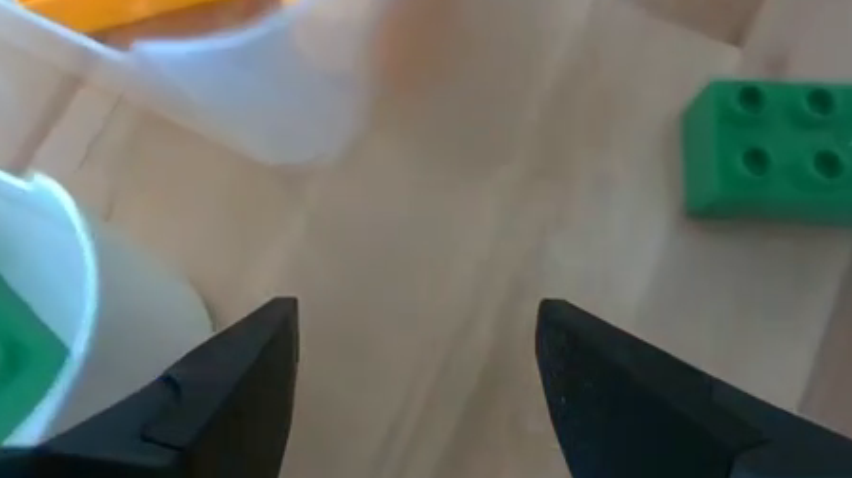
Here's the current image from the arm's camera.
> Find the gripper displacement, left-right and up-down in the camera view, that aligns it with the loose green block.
0.100 m right and 0.021 m up to line up with the loose green block.
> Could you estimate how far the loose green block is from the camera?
It's 0.147 m away.
